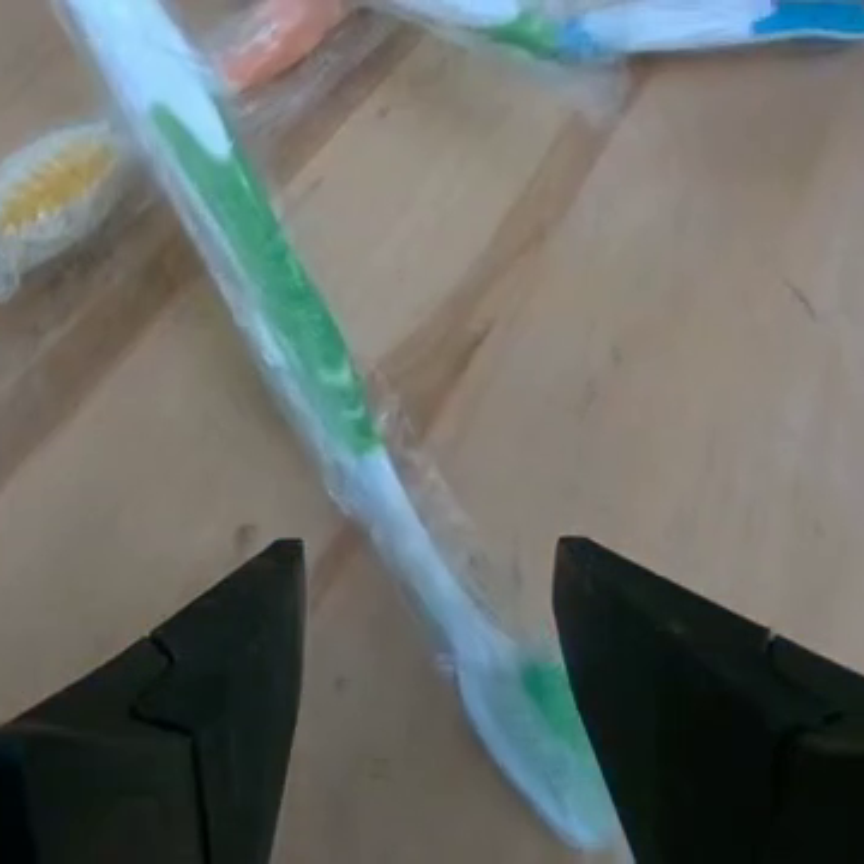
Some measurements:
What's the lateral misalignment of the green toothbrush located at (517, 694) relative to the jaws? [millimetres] Right by 14 millimetres.
